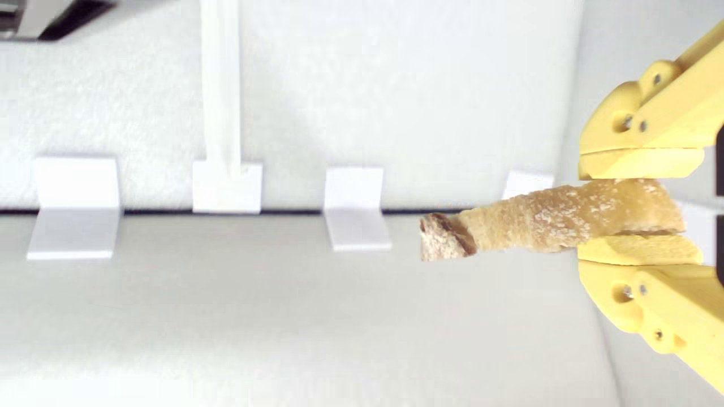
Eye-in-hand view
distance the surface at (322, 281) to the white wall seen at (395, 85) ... 23.8 cm
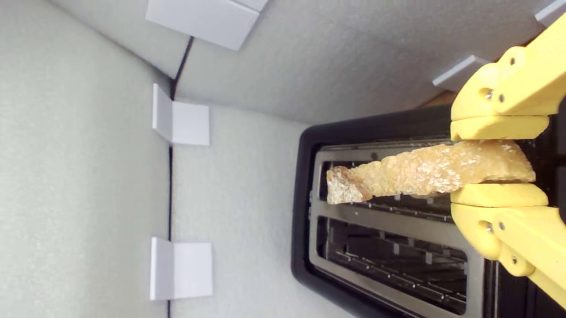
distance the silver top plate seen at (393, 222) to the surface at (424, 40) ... 30.0 cm
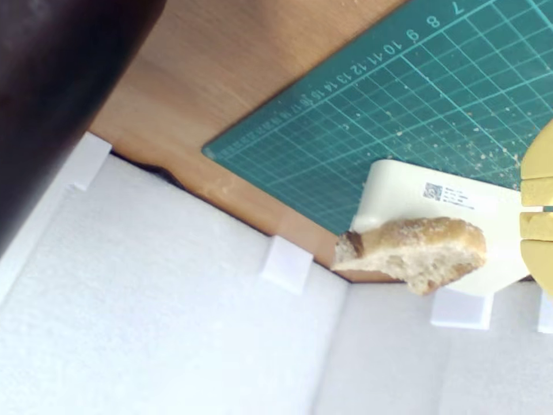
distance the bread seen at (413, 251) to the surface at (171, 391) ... 38.1 cm
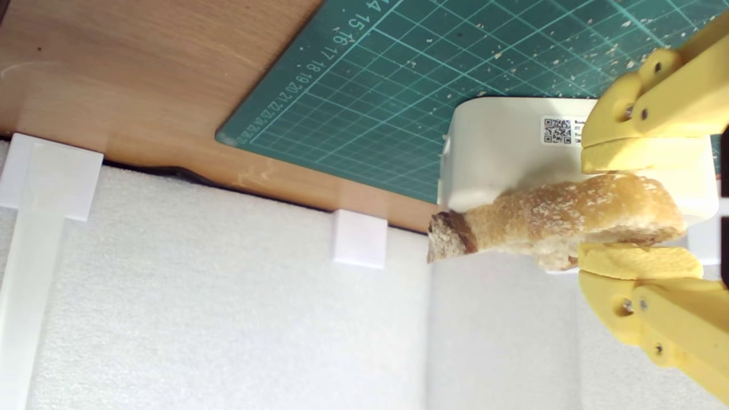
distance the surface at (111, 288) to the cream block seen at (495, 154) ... 35.6 cm
